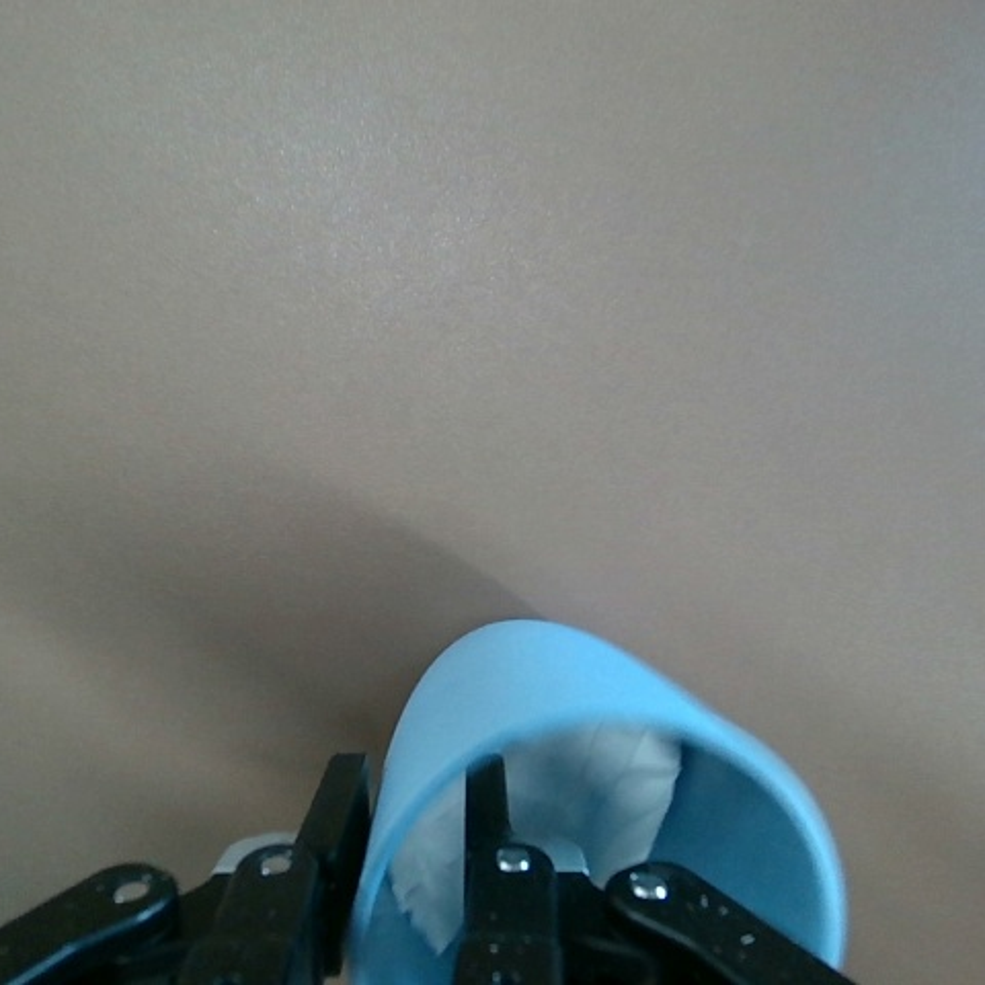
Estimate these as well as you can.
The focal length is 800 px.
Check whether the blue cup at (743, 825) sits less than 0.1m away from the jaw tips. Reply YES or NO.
YES.
